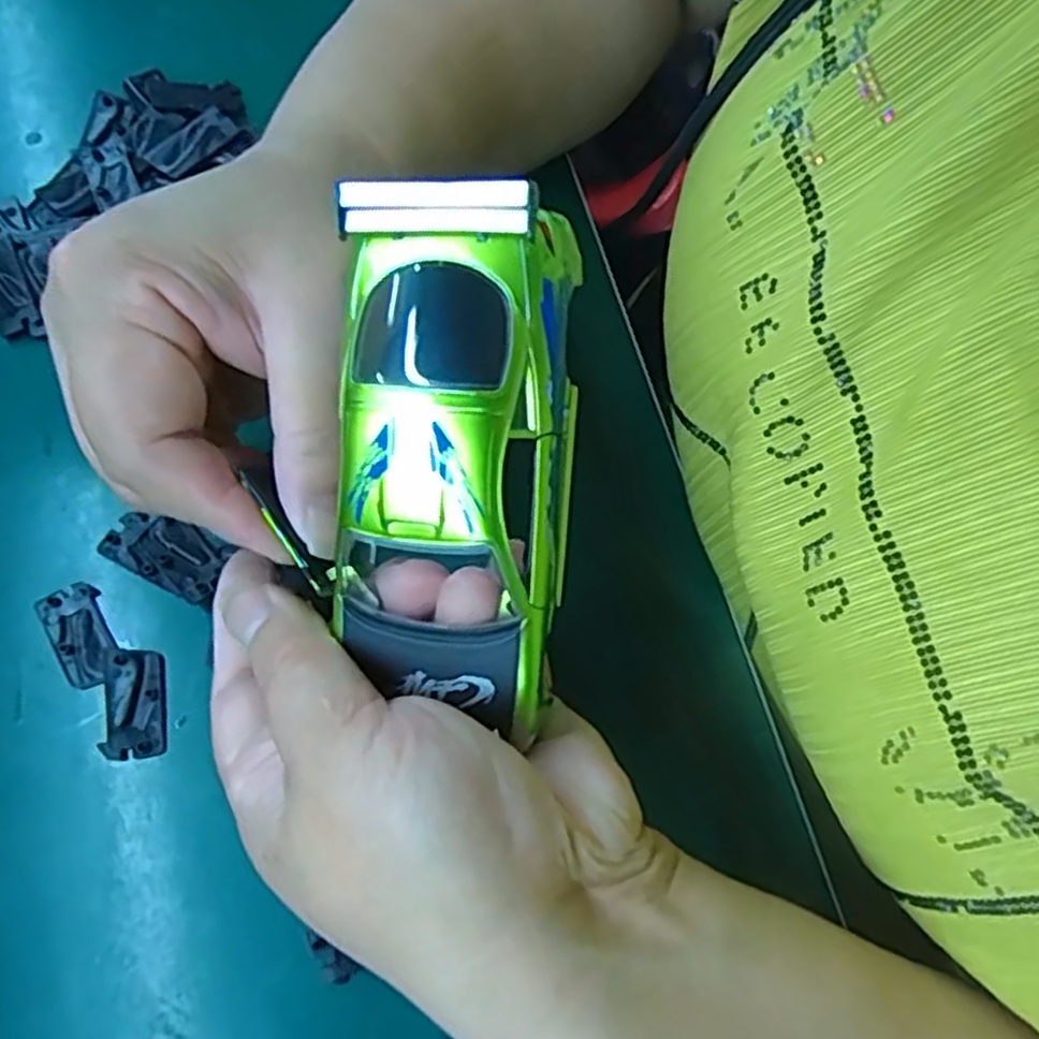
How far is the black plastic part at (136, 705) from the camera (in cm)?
26.0
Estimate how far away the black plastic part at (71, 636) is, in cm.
26.6
